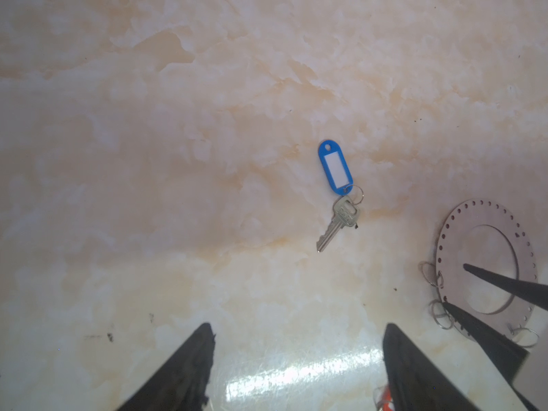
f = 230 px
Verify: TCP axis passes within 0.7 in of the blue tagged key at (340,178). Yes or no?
no
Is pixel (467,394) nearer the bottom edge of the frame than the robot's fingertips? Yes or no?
yes
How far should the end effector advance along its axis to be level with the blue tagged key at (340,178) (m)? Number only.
0.132
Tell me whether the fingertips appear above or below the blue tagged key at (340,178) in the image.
below
